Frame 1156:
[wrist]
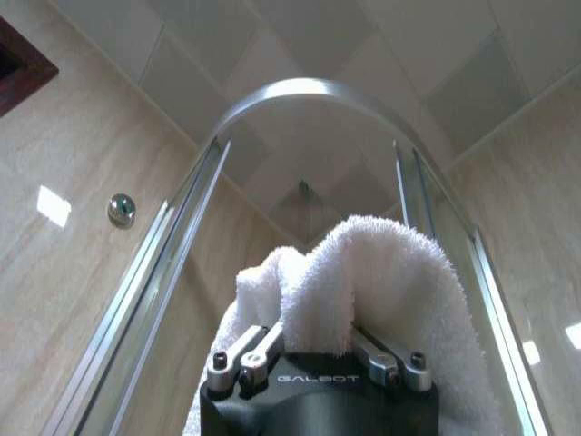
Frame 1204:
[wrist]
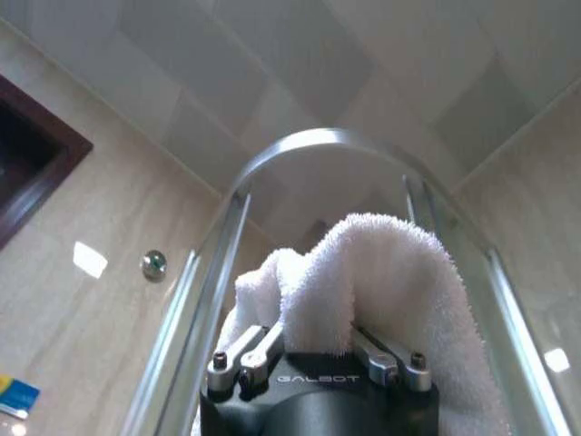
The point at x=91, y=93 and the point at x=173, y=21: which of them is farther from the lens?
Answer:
point at x=91, y=93
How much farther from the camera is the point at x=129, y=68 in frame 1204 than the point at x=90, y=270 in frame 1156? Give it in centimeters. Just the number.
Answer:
31.8
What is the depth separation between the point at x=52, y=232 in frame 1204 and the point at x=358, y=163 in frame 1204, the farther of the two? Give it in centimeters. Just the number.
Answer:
34.6
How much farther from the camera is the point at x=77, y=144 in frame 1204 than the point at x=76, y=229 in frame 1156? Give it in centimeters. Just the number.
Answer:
22.8
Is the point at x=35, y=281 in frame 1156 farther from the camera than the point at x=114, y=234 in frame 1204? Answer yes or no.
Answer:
No
